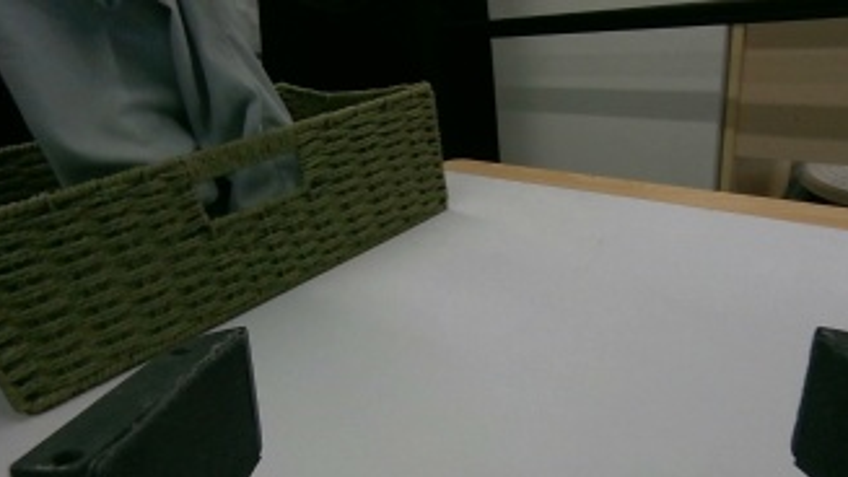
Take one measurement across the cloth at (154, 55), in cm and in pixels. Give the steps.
Real size ≈ 15.5 cm
Edge pixels: (14, 93), (252, 30)
Size in the image = √((252 - 14)² + (93 - 30)²) = 246 px
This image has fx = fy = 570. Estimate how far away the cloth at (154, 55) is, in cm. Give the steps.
Distance from the camera = focal length · real size / size in the image = 570 · 15.5 / 246 = 35.9 cm
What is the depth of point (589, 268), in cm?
41.2
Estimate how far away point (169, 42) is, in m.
0.381
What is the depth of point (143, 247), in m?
0.365
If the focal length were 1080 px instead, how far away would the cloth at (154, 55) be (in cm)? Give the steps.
Distance from the camera = focal length · real size / size in the image = 1080 · 15.5 / 246 = 68.0 cm
